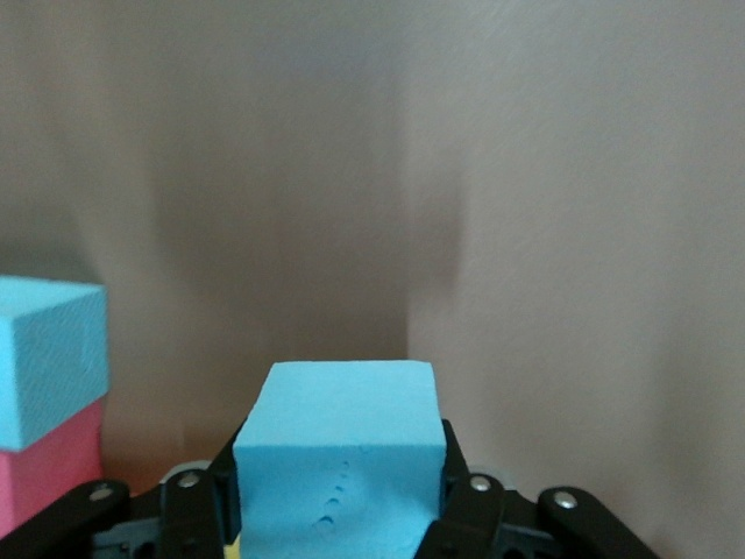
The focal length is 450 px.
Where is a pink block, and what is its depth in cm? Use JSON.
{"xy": [37, 474], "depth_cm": 20.8}
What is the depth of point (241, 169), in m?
0.22
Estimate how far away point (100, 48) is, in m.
0.21
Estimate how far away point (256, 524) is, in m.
0.13
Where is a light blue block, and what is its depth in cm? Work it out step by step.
Location: (340, 445)
Endpoints: (235, 460), (444, 460)
Apparent size = 444 − 235 = 209 px
True size ≈ 5.7 cm
Distance = focal length × true size / apparent size = 450 × 5.7 / 209 = 12.3 cm
